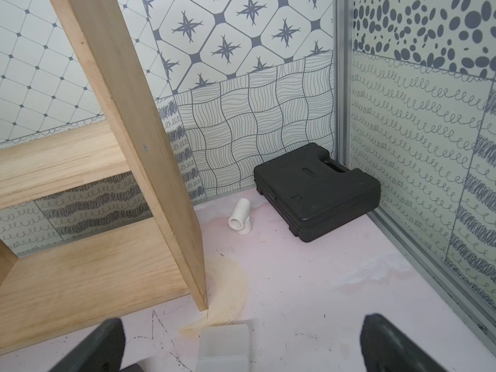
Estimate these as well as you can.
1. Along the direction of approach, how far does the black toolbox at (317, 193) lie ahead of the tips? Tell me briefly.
38.8 cm in the pointing direction.
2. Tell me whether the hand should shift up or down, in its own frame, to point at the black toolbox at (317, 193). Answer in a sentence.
You'd move down.
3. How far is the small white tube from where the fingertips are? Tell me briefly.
43.0 cm away.
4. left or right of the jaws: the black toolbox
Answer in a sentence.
I'm going with right.
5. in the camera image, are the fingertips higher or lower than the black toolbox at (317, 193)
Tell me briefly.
The fingertips are lower in the camera image.
